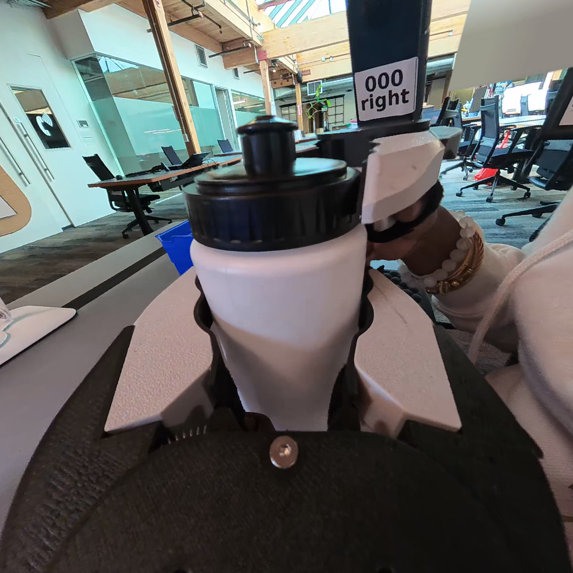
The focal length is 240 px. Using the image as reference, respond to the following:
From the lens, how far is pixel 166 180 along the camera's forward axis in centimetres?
235.4

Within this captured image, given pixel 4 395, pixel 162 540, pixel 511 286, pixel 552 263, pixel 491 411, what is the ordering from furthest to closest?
pixel 4 395 > pixel 511 286 > pixel 552 263 > pixel 491 411 > pixel 162 540

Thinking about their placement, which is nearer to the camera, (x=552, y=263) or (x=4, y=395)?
(x=552, y=263)

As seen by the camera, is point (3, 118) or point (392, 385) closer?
point (392, 385)

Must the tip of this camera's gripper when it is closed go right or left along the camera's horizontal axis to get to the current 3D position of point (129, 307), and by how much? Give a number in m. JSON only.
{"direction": "left", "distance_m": 0.272}

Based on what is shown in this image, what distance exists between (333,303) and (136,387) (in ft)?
0.211

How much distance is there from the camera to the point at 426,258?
0.205m

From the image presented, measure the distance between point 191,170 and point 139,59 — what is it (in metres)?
4.173

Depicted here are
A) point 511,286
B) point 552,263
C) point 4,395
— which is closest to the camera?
point 552,263

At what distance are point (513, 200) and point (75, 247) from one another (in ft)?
17.641

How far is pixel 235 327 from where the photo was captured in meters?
0.090

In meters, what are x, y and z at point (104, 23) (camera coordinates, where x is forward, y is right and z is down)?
(3.960, -2.996, -4.338)

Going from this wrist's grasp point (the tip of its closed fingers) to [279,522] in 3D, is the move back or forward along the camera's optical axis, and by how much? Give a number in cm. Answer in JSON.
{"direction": "back", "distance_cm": 10.3}

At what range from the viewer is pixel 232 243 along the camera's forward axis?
74 millimetres

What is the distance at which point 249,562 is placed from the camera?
0.037m

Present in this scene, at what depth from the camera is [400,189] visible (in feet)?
0.243

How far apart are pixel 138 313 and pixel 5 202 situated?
25.5 centimetres

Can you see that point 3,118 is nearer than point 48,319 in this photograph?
No

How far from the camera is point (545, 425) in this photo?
0.164 metres

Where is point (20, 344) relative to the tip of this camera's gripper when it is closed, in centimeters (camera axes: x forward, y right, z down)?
(21.3, -39.4, 9.5)

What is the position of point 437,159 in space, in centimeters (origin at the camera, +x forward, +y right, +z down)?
(8.8, 5.5, -4.7)

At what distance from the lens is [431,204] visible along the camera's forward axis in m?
0.117

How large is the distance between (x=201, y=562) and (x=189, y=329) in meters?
0.059

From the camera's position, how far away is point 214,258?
0.079 meters

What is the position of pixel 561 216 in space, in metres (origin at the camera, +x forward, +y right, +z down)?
(0.186, 0.213, -0.054)

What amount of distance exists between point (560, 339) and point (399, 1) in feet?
0.702

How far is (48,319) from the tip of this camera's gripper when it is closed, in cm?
48.4
